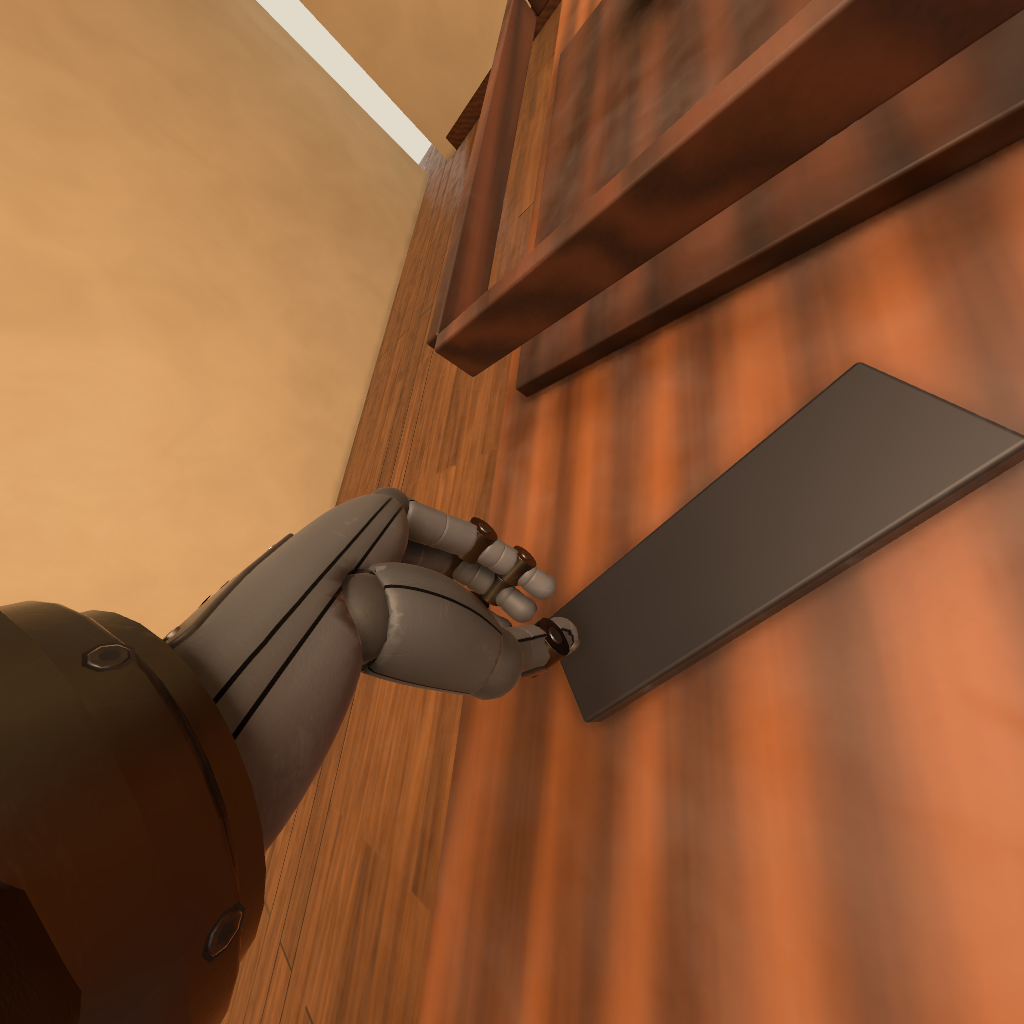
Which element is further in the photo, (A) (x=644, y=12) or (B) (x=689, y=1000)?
(A) (x=644, y=12)

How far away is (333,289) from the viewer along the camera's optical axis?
7.806ft

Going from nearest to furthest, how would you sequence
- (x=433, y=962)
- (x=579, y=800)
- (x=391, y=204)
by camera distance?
(x=579, y=800) < (x=433, y=962) < (x=391, y=204)

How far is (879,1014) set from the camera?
0.341ft

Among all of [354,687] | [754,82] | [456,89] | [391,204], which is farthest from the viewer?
[391,204]

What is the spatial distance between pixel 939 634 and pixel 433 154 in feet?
14.86

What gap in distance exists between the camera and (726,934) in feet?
0.43

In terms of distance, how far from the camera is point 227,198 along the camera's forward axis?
2042mm

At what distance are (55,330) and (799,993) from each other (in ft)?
8.36

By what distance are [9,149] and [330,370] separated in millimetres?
1341

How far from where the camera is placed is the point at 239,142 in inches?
83.92

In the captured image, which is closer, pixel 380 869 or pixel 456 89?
pixel 380 869

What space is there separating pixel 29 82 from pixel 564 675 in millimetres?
3119

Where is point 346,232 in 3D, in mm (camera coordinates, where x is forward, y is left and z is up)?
(2507, 1098, 1854)

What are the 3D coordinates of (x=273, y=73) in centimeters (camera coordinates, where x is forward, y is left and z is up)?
(233.5, 147.4, 270.9)

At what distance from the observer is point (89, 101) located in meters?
1.71

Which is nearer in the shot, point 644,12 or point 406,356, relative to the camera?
point 644,12

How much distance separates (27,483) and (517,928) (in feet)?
7.26

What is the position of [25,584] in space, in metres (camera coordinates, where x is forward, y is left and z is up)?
(1.373, 1.767, -0.263)

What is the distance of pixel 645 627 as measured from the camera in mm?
170

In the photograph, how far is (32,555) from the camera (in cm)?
139.5

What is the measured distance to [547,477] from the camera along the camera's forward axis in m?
0.27
